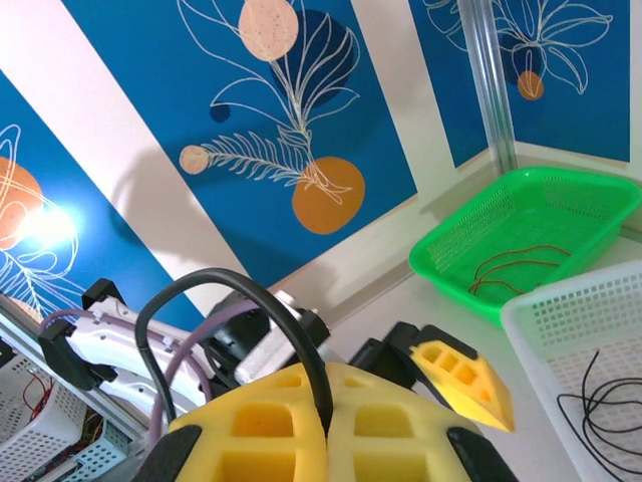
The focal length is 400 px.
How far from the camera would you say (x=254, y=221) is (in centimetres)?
76.9

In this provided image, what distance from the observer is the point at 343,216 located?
2.751 feet

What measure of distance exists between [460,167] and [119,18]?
2.371ft

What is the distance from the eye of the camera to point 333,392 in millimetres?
76

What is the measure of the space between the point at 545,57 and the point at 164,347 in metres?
0.781

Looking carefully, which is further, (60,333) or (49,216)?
(49,216)

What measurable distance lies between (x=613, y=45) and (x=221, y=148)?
25.40 inches

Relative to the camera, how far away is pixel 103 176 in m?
0.644

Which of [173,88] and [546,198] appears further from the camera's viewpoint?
[546,198]

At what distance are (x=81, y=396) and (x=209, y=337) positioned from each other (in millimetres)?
619

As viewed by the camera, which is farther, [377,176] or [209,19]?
[377,176]

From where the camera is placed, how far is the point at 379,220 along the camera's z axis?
877 mm

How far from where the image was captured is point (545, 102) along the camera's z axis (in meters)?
0.762

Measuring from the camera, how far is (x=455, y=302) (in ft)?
2.493

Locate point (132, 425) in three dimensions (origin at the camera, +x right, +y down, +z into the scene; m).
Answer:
(-0.368, 0.364, 0.773)

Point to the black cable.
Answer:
(232, 278)

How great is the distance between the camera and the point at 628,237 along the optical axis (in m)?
0.727

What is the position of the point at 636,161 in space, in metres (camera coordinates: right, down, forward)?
(0.543, -0.137, 0.667)
